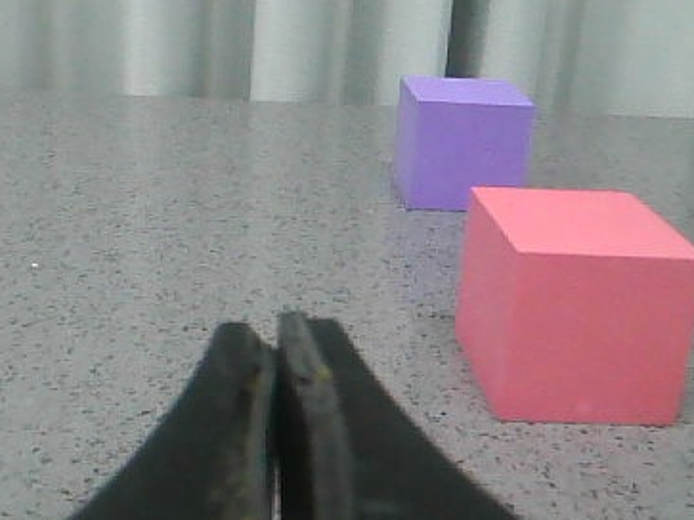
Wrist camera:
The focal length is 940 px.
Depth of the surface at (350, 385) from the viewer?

Approximately 9.6 centimetres.

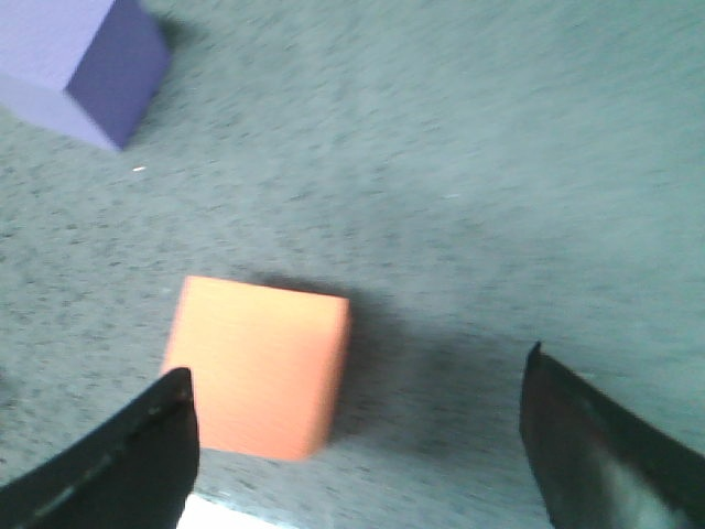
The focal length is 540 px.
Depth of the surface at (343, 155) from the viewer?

Approximately 28.3 centimetres.

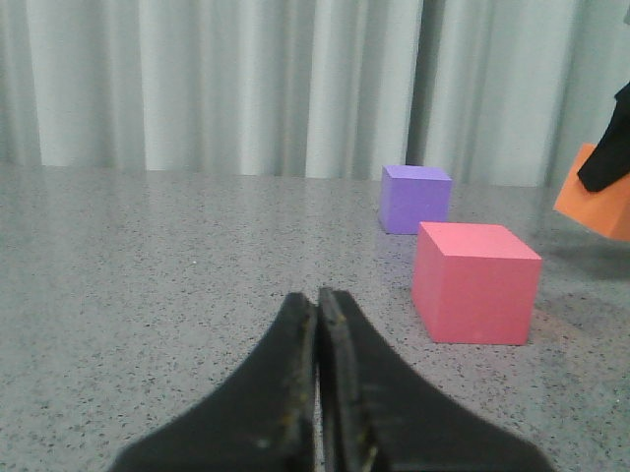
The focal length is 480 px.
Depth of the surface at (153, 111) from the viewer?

Approximately 65.5 centimetres.

